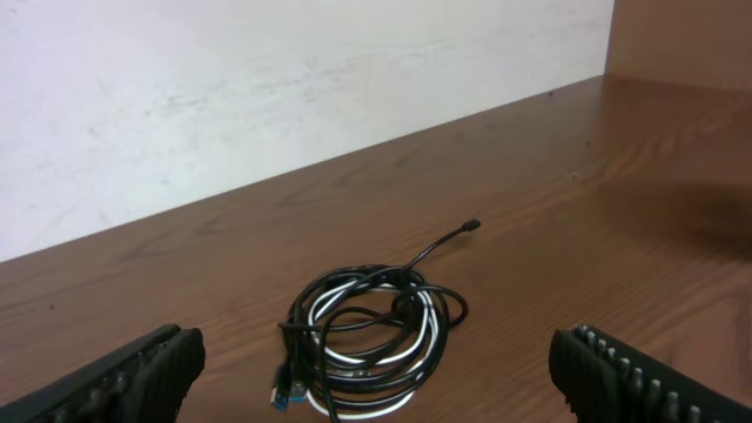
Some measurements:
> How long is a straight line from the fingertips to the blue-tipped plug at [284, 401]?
216 millimeters
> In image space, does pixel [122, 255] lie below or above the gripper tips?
above
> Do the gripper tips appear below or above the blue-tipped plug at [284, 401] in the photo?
above
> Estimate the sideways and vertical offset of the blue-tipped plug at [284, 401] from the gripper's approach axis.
left by 67 millimeters, then down by 171 millimeters
